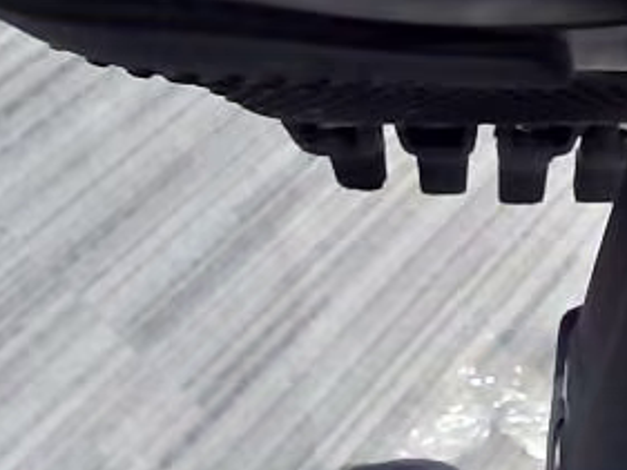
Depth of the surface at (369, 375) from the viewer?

23.3 inches.

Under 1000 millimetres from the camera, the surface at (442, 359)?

Yes.

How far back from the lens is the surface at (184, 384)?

23.9 inches.

